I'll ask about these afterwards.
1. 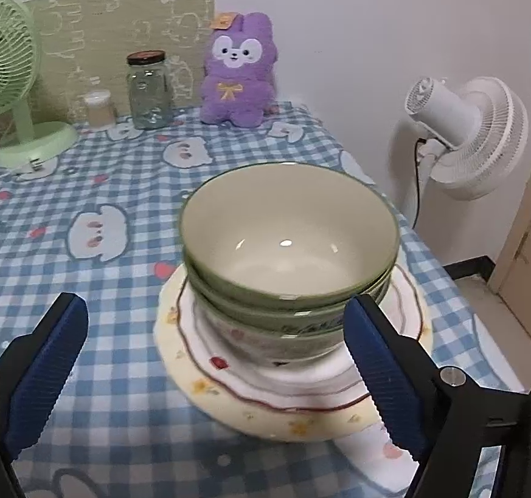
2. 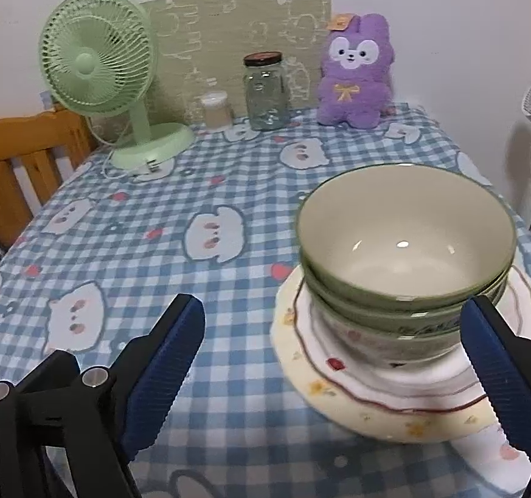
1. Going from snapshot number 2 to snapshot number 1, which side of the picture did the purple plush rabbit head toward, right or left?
left
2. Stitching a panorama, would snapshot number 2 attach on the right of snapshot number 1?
no
